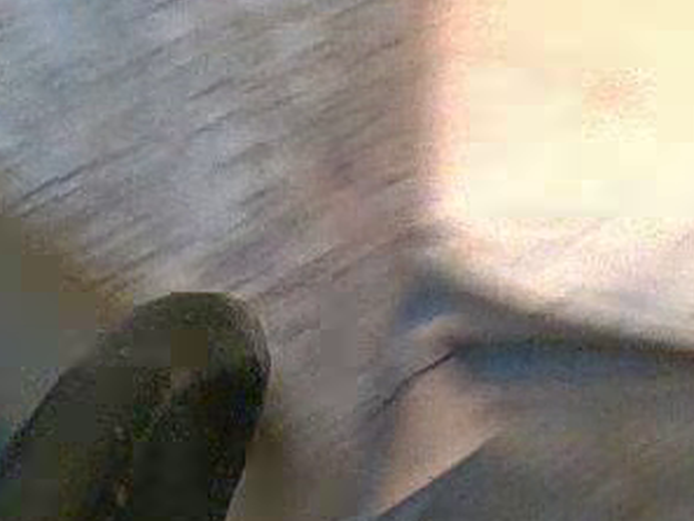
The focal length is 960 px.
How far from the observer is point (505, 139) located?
0.582 metres

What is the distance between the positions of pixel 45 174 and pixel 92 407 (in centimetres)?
24.3

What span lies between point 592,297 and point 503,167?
10.6cm

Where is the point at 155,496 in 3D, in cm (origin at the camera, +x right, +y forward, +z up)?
(-1.4, 7.5, -1.8)

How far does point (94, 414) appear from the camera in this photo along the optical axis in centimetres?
7.5

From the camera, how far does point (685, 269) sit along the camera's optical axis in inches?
19.65

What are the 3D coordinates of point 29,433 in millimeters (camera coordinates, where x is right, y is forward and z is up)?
(-24, 75, -13)

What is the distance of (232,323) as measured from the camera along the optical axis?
0.097 meters

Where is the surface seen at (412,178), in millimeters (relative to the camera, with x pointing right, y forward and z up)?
(37, 535, 46)

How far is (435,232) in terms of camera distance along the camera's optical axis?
51.7cm

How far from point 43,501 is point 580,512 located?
52.6 cm

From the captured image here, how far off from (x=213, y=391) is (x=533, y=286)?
419 mm

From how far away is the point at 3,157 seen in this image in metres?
0.295

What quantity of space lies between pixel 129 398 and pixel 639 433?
482 mm

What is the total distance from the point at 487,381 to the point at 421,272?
0.068 metres

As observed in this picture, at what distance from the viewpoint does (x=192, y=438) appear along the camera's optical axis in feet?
0.273

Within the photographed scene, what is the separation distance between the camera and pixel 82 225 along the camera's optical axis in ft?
1.024

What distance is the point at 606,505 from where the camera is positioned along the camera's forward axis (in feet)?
1.789
